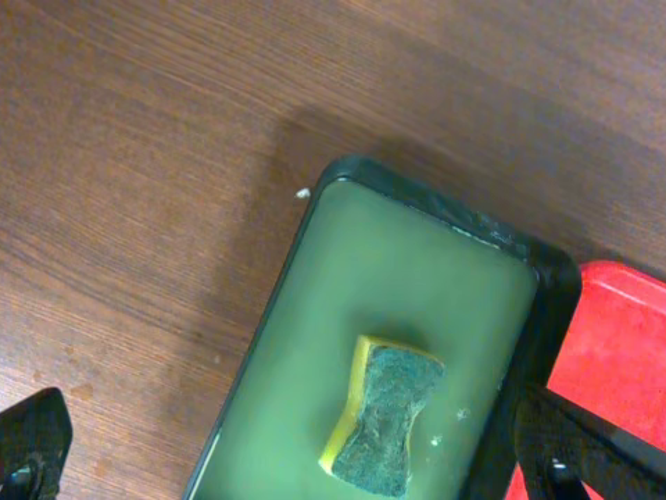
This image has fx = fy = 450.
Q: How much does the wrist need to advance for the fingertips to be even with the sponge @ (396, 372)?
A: The sponge @ (396, 372): 15.6 cm.
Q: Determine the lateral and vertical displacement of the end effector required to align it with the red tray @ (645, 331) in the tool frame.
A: It's 26.6 cm to the right and 13.2 cm down.
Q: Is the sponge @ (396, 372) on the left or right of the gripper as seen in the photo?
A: It's right for the sponge @ (396, 372).
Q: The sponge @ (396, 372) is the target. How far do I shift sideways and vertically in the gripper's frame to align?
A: In the gripper frame, pointing the fingers straight at the sponge @ (396, 372) calls for a shift of 6.5 cm to the right and 12.6 cm down.
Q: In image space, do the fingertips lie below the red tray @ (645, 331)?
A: Yes.
